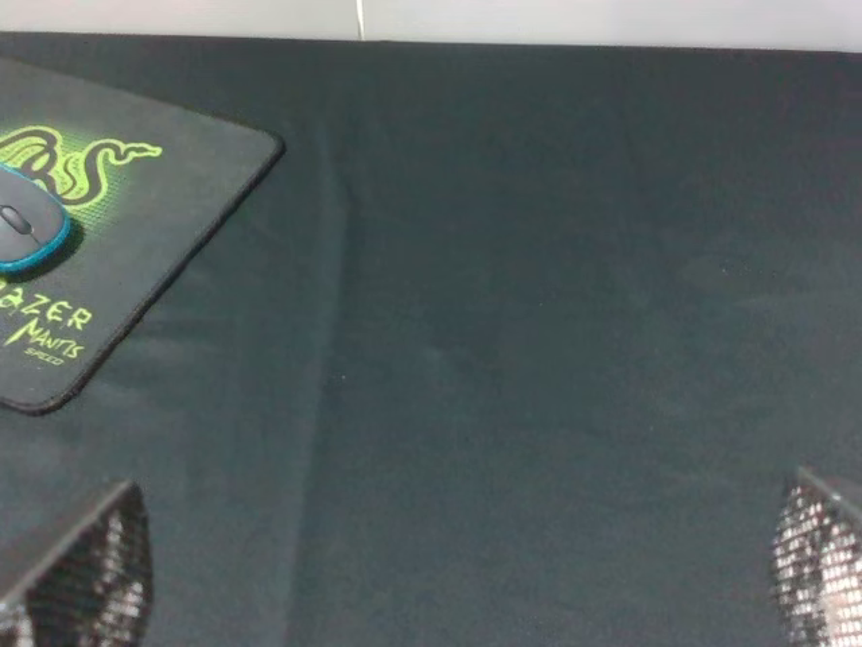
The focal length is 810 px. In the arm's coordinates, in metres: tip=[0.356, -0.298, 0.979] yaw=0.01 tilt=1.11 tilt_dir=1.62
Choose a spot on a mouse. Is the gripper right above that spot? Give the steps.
Mouse: at (34, 219)
Spot straight below the gripper: below the picture
Gap right in the picture ~ -0.251 m
Gap up in the picture ~ 0.308 m
Picture right, in the arm's axes = (cos(yaw), sin(yaw)) = (cos(0.01), sin(0.01)) = (1.000, 0.010)
Picture up, in the arm's axes = (-sin(yaw), cos(yaw)) = (-0.010, 1.000)
Move = gap right * picture right + gap up * picture up = -0.251 * (1.000, 0.010) + 0.308 * (-0.010, 1.000) = (-0.254, 0.305) m
Target = tip + move = (0.356, -0.298) + (-0.254, 0.305) = (0.102, 0.007) m
Length of the move = sqrt((-0.254)**2 + 0.305**2) = 0.397 m
Lined up (within 0.02 m)? 0.397 >= 0.02, so no
